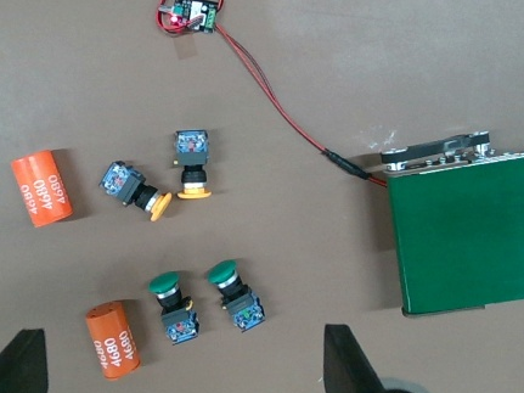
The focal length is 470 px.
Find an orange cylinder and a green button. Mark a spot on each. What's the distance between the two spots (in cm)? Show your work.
Orange cylinder: pixel (37, 173), depth ≈ 52.8 cm
Green button: pixel (167, 281), depth ≈ 55.1 cm
Offset in the image plane ≈ 19.2 cm
Depth offset = 55.1 - 52.8 = 2.3 cm
Total distance = sqrt(offset in the image plane^2 + depth offset^2) = sqrt(19.2^2 + 2.3^2) = 19.3 cm
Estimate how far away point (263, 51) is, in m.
0.539
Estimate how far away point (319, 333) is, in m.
0.573
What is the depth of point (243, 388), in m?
0.586
